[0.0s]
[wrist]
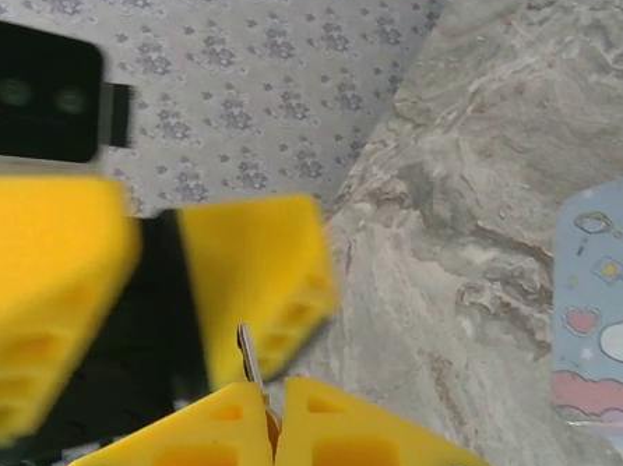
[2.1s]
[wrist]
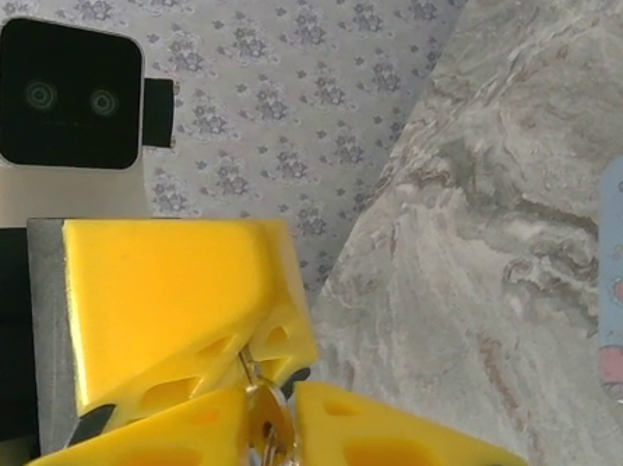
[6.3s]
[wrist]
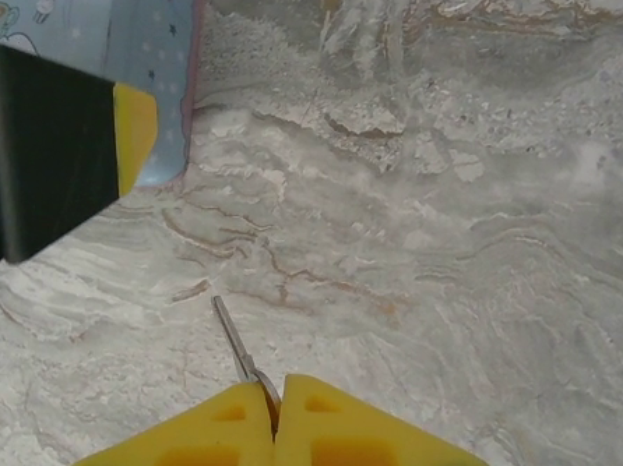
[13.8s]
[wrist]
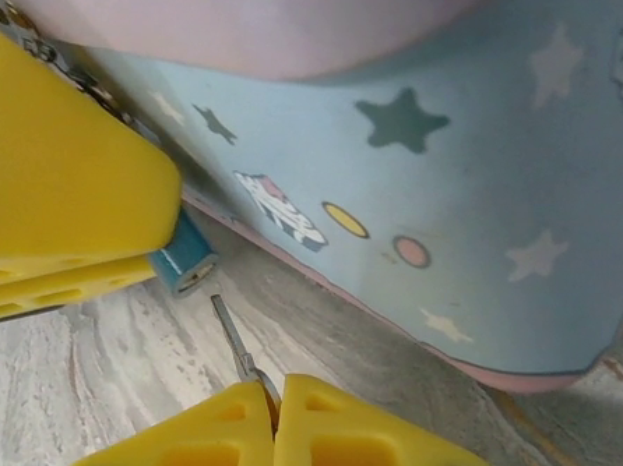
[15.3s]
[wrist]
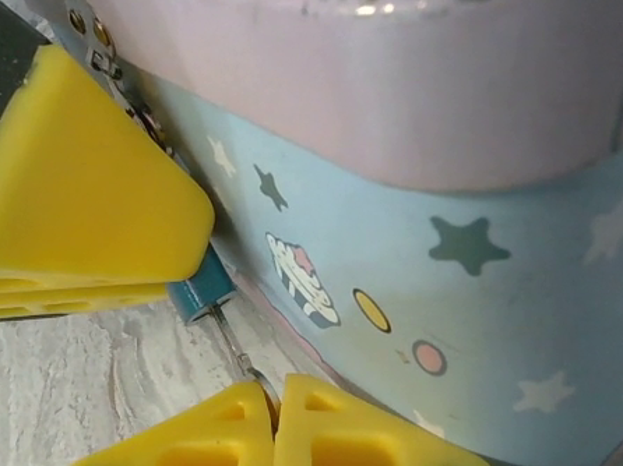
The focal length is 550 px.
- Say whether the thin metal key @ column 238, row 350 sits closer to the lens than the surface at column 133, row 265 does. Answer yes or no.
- No
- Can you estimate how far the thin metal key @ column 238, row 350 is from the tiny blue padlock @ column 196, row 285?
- 0.066 m
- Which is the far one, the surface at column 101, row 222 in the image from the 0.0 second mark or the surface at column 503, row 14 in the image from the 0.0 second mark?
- The surface at column 503, row 14 in the image from the 0.0 second mark
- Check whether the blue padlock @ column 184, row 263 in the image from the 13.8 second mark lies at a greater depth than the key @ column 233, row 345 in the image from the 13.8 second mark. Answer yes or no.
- No
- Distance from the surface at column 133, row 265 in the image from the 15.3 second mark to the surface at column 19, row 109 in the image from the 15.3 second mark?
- 0.029 m
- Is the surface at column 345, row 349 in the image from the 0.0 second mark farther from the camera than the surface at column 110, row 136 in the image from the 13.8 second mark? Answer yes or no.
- Yes
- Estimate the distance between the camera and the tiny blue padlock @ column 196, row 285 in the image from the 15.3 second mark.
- 0.103 m
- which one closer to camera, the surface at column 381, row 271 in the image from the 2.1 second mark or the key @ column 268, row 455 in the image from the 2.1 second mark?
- The key @ column 268, row 455 in the image from the 2.1 second mark
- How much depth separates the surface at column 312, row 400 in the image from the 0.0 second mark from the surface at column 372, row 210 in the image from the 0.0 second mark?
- 0.560 m
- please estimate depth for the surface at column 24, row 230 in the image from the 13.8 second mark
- 0.072 m
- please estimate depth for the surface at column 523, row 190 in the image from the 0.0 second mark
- 0.464 m
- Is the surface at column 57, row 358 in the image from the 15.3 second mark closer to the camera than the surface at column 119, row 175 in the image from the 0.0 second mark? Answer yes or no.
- Yes
